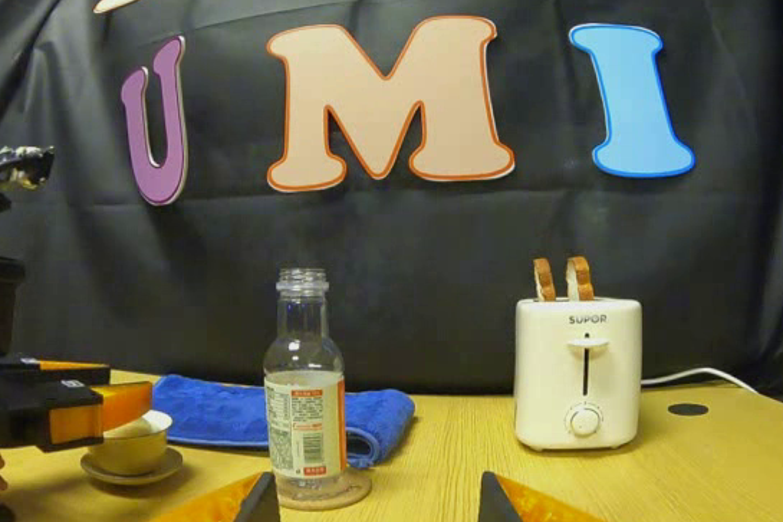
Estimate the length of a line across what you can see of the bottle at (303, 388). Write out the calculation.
True span ≈ 6.3 cm
Edges: (265, 397), (344, 380)
Apparent span = √((344 - 265)² + (397 - 380)²) = 81 px
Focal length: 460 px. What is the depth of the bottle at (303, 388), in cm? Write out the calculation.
Distance = focal length · true span / apparent span = 460 · 6.3 / 81 = 35.8 cm
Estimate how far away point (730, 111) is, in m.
0.551
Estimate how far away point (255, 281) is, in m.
0.712
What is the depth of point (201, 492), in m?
0.340
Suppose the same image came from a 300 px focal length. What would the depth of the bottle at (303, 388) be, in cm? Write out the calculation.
Distance = focal length · true span / apparent span = 300 · 6.3 / 81 = 23.3 cm
